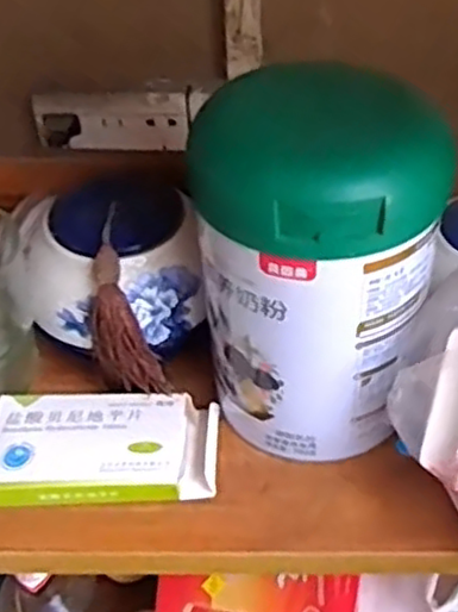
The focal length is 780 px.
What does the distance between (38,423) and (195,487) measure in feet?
0.320

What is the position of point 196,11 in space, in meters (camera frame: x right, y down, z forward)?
(-0.022, -0.218, 0.595)

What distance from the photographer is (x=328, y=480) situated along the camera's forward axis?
0.447 meters

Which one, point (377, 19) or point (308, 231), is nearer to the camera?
point (308, 231)

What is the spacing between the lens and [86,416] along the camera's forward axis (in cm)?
46.3

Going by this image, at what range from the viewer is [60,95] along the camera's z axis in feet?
2.058

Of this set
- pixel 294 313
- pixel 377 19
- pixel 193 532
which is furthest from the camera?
pixel 377 19

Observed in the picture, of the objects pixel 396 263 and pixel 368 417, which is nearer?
pixel 396 263

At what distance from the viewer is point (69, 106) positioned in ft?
2.059

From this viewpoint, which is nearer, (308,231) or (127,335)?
(308,231)

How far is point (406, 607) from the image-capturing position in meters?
0.674

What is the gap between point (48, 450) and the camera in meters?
0.449

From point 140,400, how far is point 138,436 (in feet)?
0.083

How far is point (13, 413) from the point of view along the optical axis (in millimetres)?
467

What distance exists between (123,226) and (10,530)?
180mm

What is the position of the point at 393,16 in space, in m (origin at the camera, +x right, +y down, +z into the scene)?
(0.120, -0.211, 0.567)

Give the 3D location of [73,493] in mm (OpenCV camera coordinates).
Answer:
(-84, 102, 438)

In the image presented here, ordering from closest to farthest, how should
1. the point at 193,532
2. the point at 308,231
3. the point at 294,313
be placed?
1. the point at 308,231
2. the point at 294,313
3. the point at 193,532

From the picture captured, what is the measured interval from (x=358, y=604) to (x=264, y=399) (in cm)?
33.8

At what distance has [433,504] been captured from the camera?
432 millimetres

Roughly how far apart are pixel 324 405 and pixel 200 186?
0.454 feet

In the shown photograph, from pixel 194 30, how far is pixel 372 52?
0.135 meters

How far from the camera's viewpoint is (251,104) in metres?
0.378
